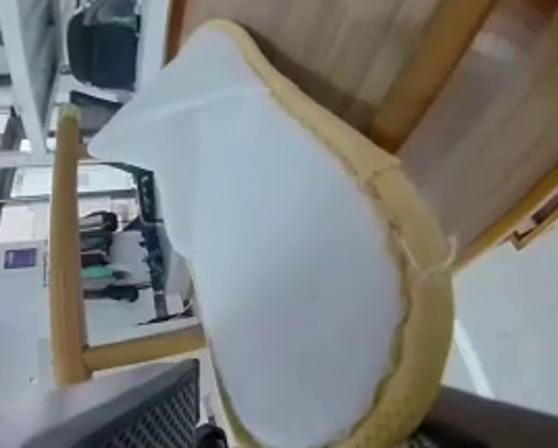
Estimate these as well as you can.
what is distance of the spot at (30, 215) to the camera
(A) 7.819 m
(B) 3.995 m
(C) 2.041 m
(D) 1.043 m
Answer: B
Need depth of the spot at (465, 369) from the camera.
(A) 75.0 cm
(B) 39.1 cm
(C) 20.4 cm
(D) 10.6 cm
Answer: A
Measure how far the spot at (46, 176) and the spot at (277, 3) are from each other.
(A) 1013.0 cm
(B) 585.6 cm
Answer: B
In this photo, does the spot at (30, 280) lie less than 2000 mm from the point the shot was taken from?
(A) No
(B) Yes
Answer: A
